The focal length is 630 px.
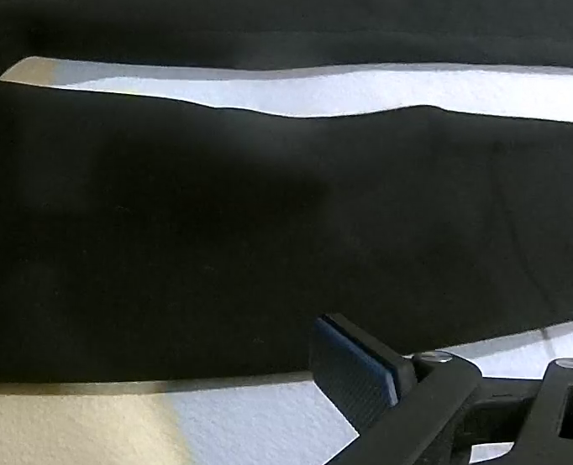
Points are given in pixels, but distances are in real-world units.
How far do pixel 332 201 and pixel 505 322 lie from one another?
9.2 cm

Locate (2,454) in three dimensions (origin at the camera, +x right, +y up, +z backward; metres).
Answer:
(-0.096, -0.082, -0.193)

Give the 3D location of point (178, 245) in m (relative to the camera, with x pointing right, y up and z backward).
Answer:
(-0.042, -0.005, -0.236)

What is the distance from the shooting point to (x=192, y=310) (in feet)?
0.748

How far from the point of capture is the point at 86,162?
23.8 cm

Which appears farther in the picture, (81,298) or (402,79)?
(402,79)

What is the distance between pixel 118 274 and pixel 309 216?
0.080 metres

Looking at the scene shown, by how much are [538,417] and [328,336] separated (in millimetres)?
56

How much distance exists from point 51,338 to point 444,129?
0.200m

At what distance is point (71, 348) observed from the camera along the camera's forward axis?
0.213 m

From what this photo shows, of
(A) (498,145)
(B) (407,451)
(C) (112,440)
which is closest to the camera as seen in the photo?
(B) (407,451)

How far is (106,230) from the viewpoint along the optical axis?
231 millimetres

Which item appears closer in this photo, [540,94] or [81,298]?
[81,298]

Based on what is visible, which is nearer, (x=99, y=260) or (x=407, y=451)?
(x=407, y=451)

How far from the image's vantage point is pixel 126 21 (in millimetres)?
283

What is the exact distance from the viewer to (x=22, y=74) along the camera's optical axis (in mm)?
267

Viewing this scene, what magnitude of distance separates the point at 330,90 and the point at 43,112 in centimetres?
13.6

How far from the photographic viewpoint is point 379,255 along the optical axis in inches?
9.96

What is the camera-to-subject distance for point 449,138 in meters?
0.287

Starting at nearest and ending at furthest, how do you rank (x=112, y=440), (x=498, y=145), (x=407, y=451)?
(x=407, y=451) < (x=112, y=440) < (x=498, y=145)

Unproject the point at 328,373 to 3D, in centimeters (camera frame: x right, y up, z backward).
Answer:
(1.0, -3.0, -12.9)

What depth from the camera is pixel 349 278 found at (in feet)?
0.806

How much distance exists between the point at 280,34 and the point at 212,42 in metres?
0.036
